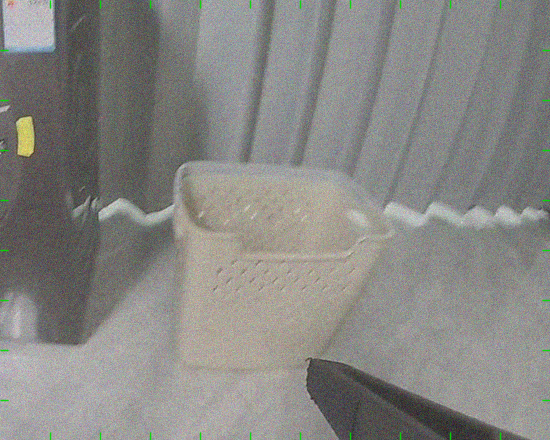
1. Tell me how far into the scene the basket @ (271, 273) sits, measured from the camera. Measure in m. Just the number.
0.634
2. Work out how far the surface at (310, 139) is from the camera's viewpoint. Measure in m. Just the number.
1.217
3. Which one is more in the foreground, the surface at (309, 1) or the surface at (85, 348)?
surface at (85, 348)
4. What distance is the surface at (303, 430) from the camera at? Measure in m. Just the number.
0.697
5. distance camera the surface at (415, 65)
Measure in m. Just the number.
1.177
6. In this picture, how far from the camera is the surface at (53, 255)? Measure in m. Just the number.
0.531
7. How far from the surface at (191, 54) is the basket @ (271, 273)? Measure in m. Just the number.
0.679
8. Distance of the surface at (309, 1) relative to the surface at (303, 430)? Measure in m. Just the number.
1.040
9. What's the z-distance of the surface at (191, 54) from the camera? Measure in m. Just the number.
0.962
